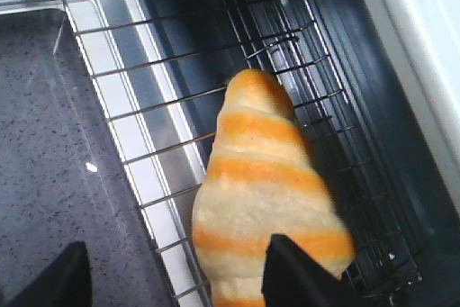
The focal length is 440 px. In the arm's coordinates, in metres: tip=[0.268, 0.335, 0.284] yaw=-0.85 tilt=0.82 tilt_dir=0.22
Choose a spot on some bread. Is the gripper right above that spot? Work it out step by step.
Bread: pixel (261, 190)
Where the gripper would land: (55, 295)
Offset right in the image ≈ 0.074 m
Offset up in the image ≈ 0.043 m
Image right, in the arm's axes = (cos(yaw), sin(yaw)) = (cos(-0.85), sin(-0.85)) = (0.660, -0.751)
Image up, in the arm's axes = (-sin(yaw), cos(yaw)) = (0.751, 0.660)
Move = offset right × image right + offset up × image up = 0.074 × (0.660, -0.751) + 0.043 × (0.751, 0.660) = (0.081, -0.027) m
Target = tip + move = (0.268, 0.335) + (0.081, -0.027) = (0.349, 0.308) m
Length of the move = √(0.081² + (-0.027)²) = 0.085 m
Lined up (within 0.02 m)? 0.085 ≥ 0.02, so no
